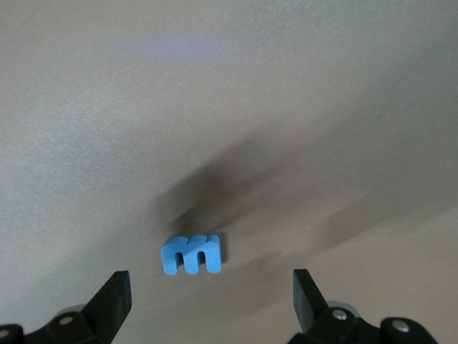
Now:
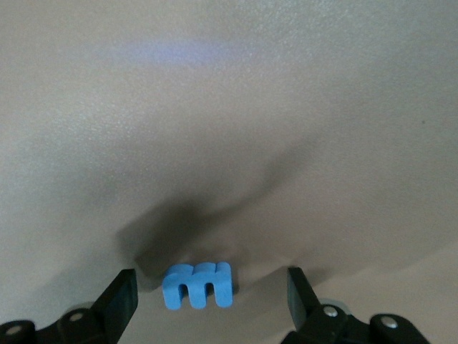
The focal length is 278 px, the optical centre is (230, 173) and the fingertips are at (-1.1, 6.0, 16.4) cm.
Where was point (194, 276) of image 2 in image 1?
[188, 245]
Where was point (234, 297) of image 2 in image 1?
[223, 265]
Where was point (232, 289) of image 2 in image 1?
[220, 257]
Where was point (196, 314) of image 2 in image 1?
[190, 278]
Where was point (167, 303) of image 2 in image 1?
[166, 269]
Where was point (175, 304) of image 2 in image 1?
[172, 270]
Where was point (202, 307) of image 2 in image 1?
[195, 273]
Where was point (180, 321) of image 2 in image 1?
[177, 284]
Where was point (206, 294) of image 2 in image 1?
[198, 261]
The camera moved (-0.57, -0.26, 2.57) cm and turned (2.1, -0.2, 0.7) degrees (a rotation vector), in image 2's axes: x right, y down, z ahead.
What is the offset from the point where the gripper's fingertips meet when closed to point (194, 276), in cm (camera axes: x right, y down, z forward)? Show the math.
Same point in image 1: (188, 245)
Lens distortion: small
Without the rotation = (188, 245) rotated by (-2.1, 0.2, -0.7) degrees = (190, 256)
Disparity in y = 256 - 276 = -20 px
Pixels from centre = 256 - 173 = 83 px
Depth = (focal length · move down - pixels from centre · move ahead) / disparity = (278 · (-0.26) - 83 · 2.57) / (-20) = (-72.28 - 213.31) / (-20) = -285.59 / (-20) = 14.3 cm
Right of the camera = (x - centre x) · depth / focal length = (194 - 230) · 14.3 / 278 = -1.9 cm
Down from the camera = (y - centre y) · depth / focal length = (276 - 173) · 14.3 / 278 = 5.3 cm
Offset = (right, down, depth) - fingertips = (-1.9, 5.3, 14.3) - (-1.1, 6.0, 16.4) = (-0.8, -0.7, -2.1) cm
Between the fingers? yes
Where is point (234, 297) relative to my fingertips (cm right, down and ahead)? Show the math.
Same point in image 1: (223, 265)
Lens distortion: small, but the point shifts too little to triangulate reliably
Depth ≈ 15.6 cm
Right of the camera = (x - centre x) · depth / focal length = (234 - 230) · 15.6 / 278 = 0.2 cm
Down from the camera = (y - centre y) · depth / focal length = (297 - 173) · 15.6 / 278 = 7.0 cm
Offset = (right, down, depth) - fingertips = (0.2, 7.0, 15.6) - (-1.1, 6.0, 16.4) = (1.3, 1.0, -0.8) cm
Between the fingers? yes
